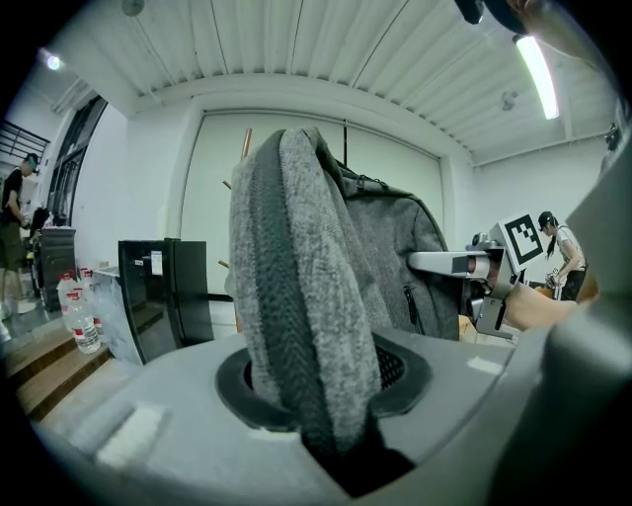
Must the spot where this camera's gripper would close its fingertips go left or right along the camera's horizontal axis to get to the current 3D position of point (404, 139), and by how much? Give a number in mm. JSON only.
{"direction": "right", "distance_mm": 1217}

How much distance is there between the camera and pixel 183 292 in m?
0.606

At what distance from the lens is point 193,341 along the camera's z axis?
0.617 m

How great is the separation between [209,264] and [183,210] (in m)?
0.652

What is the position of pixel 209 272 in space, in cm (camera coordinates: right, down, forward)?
(-111.1, 20.6, 135.0)

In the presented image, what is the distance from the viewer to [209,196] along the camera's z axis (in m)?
1.283

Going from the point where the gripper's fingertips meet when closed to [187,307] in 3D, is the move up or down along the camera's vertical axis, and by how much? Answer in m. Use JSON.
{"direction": "down", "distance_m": 0.246}

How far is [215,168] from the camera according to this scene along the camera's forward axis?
126.3 centimetres

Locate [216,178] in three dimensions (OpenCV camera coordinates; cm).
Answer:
(-103.2, -76.7, 127.8)

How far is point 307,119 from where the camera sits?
4.554 feet

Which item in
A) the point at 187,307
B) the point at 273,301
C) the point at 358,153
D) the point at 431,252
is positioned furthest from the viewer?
the point at 358,153

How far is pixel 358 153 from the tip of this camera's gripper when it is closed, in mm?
1955

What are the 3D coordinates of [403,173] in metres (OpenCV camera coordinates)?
(1.154, -1.054, 1.685)

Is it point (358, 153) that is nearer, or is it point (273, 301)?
point (273, 301)

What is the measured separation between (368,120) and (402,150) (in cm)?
63.7

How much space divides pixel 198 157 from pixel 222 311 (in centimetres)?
166.6

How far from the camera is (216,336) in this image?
96.8 centimetres

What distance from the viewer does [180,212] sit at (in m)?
1.219

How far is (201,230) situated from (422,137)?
9.823 feet

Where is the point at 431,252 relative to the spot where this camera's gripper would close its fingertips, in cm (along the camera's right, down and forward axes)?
(12.7, -5.3, 4.1)

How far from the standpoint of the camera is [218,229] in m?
1.333

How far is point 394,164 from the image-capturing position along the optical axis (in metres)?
1.649

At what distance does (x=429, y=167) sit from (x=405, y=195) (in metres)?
2.557

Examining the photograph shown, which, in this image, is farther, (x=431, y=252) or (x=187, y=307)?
(x=187, y=307)

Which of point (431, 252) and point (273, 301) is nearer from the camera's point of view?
point (273, 301)

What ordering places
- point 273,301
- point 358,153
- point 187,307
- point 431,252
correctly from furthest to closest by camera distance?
point 358,153, point 187,307, point 431,252, point 273,301

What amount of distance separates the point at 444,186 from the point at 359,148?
1559mm
